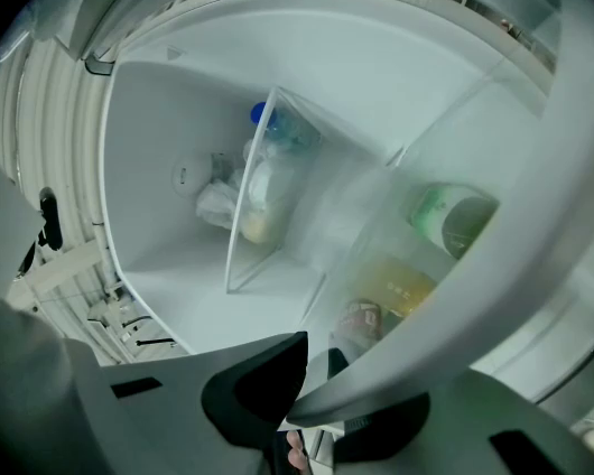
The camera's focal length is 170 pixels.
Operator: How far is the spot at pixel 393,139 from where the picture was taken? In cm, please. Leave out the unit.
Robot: 20.7
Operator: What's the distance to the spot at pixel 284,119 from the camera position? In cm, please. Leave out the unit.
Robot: 27.6
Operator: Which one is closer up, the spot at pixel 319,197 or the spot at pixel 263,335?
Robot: spot at pixel 263,335
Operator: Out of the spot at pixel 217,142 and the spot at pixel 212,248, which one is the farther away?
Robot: spot at pixel 212,248
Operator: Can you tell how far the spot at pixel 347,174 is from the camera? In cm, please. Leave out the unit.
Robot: 45.5
